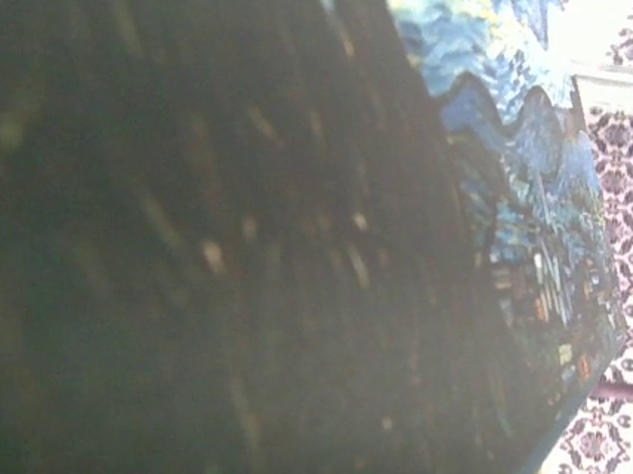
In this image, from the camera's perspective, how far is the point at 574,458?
1.894ft

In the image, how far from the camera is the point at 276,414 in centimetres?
4.6

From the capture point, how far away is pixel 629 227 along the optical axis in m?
0.646

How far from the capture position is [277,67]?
51mm

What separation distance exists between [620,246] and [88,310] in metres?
0.700

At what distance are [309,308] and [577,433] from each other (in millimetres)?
632

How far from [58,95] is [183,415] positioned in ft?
0.075

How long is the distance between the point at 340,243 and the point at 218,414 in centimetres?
1.9

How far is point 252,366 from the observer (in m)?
0.045

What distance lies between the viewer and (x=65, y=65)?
0.039 metres

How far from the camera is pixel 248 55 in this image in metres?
0.049

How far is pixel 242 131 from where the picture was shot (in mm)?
48

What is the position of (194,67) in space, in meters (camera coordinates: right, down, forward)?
(-0.009, -0.013, 0.046)

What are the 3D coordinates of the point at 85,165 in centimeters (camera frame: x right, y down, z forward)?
(-1.5, -0.5, 3.9)

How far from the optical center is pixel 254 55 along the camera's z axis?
5.0 cm

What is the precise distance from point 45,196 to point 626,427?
67.0cm

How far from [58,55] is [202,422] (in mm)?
27

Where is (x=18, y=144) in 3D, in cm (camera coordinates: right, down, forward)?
(-1.8, -0.6, 3.6)
